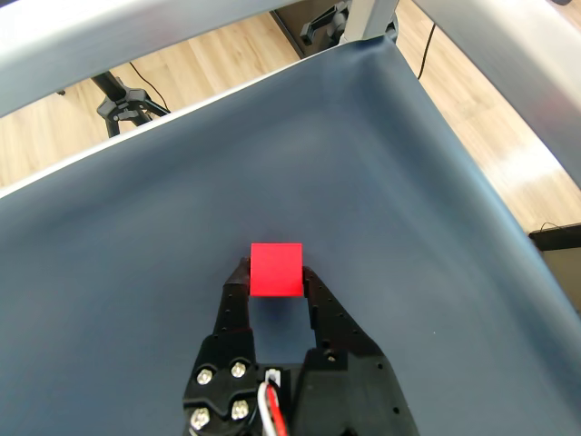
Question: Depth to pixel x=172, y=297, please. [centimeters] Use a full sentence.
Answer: In this image, the depth of pixel x=172, y=297 is roughly 14.7 centimeters.

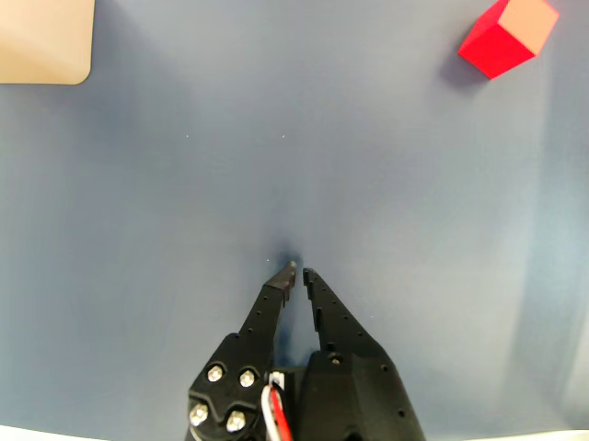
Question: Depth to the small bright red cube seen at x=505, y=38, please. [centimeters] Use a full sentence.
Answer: In this image, the depth of the small bright red cube seen at x=505, y=38 is roughly 12.7 centimeters.

